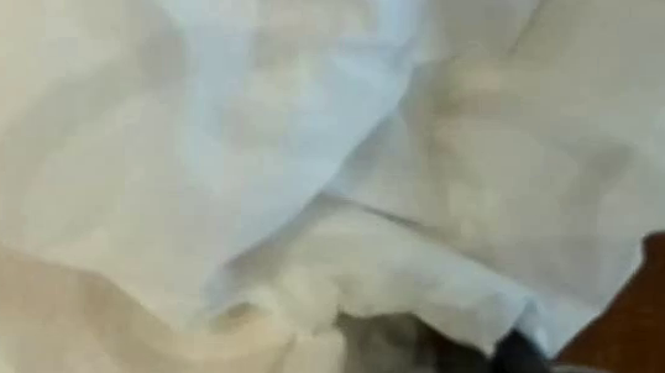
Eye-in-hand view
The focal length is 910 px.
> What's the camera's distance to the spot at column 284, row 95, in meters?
About 0.141 meters.
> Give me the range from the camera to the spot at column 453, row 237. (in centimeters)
Close to 14.9 centimeters.
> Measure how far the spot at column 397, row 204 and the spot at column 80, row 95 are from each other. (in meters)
0.054 meters
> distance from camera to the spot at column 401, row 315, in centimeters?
Roughly 15.2 centimeters.
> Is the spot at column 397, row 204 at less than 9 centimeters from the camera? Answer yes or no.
No.
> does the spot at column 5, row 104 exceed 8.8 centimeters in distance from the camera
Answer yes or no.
Yes.
